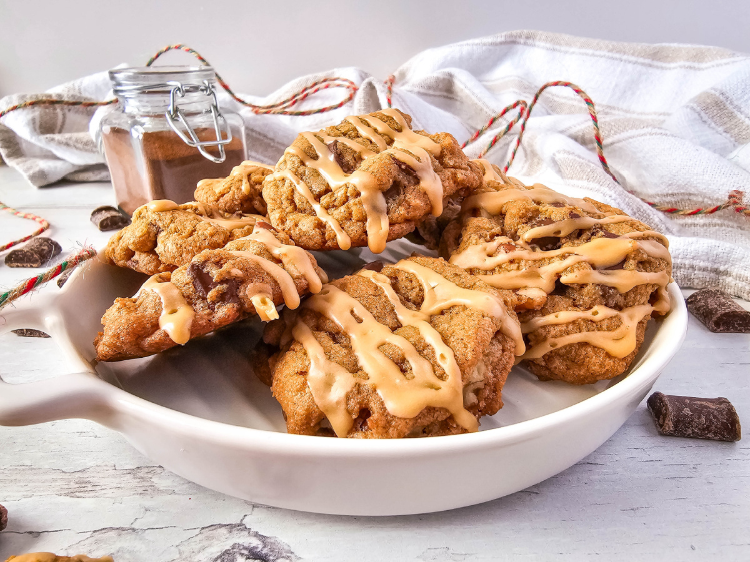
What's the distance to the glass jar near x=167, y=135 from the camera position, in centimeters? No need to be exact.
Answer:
35 centimeters
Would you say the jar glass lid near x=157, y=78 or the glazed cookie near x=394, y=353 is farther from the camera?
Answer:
the jar glass lid
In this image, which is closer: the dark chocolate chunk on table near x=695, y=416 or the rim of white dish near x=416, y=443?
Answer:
the rim of white dish
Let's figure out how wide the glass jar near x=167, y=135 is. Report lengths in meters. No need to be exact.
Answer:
0.07 meters
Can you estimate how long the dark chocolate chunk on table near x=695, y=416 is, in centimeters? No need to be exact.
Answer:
3 centimeters
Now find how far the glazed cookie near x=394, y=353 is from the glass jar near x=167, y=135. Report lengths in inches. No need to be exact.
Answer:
7 inches
